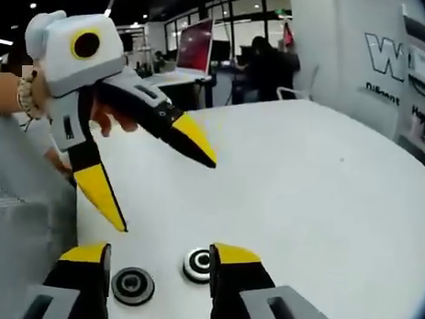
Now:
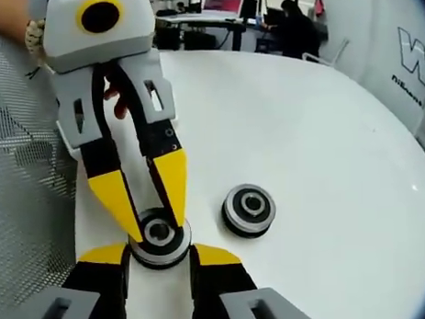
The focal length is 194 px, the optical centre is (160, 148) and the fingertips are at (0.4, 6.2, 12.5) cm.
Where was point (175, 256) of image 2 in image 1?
[144, 297]
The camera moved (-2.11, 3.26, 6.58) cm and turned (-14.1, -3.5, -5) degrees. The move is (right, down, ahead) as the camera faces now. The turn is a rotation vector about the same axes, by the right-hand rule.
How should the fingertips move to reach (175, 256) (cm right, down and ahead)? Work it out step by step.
Match in image 1: (144, 297)
Lens distortion: too large to triangulate
Estimated depth ≈ 10.8 cm
Right of the camera ≈ 1.0 cm
Down from the camera ≈ 6.8 cm
From the fingertips = (right, down, depth) − fingertips = (1.0, 6.8, 10.8) − (0.4, 6.2, 12.5) = (0.6, 0.6, -1.7) cm
Would closing now pinch that exact spot? yes
